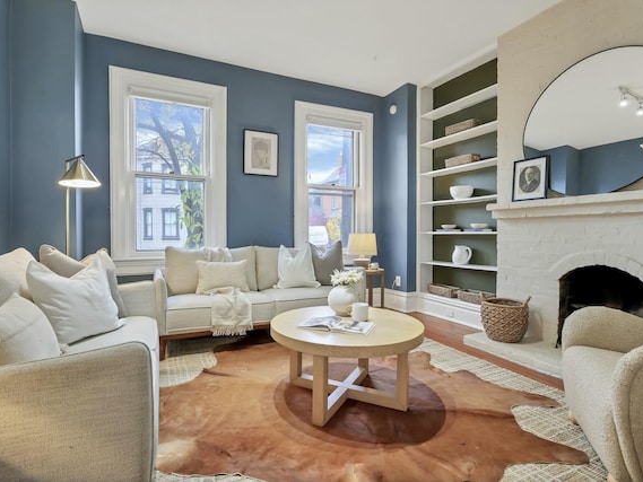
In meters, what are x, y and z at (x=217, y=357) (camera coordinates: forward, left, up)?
(2.83, 0.82, -0.92)

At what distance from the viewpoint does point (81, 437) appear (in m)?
0.96

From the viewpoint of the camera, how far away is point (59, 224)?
2.84 meters

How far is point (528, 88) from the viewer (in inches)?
122

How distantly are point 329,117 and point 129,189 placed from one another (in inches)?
96.2

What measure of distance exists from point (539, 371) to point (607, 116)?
75.6 inches

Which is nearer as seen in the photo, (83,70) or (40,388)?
(40,388)

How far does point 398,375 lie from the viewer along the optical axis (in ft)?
6.45

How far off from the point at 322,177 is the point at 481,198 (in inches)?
74.5

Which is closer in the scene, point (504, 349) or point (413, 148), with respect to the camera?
point (504, 349)

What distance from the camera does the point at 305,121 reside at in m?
4.30

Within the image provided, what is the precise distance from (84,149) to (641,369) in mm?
4085

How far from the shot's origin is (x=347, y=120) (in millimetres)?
4577

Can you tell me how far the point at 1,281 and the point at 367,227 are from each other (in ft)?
12.5

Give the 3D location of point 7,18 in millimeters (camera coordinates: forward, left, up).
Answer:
(2619, 2306, 1635)

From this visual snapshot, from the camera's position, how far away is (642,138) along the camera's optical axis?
2.43m

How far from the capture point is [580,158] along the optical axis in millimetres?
2754

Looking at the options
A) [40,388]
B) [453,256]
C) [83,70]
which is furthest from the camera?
[453,256]

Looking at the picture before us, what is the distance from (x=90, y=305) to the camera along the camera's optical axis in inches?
70.8

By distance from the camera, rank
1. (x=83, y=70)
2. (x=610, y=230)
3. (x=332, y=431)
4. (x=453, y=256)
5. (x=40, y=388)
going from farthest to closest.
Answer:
1. (x=453, y=256)
2. (x=83, y=70)
3. (x=610, y=230)
4. (x=332, y=431)
5. (x=40, y=388)

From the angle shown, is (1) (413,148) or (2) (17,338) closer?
(2) (17,338)

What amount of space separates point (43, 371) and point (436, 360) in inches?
98.3

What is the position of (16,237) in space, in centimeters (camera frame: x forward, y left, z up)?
(274, 234, 3)
